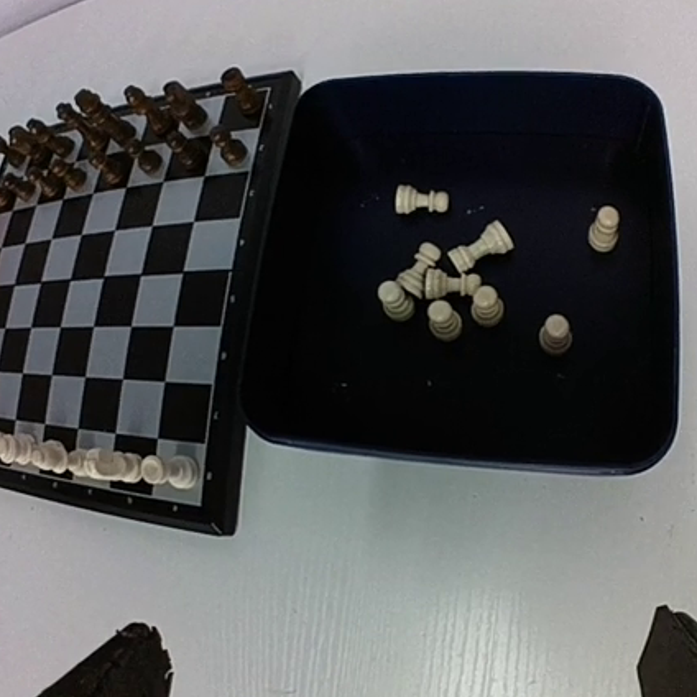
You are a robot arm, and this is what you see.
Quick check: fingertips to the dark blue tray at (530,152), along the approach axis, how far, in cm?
~25.5 centimeters
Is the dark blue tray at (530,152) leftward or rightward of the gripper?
right
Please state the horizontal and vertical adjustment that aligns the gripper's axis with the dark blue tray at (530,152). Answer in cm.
7.2 centimeters to the right and 6.8 centimeters up
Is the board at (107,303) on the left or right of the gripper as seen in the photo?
left
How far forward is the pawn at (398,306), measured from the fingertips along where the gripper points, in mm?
~199 millimeters
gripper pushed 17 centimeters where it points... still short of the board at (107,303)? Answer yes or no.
yes
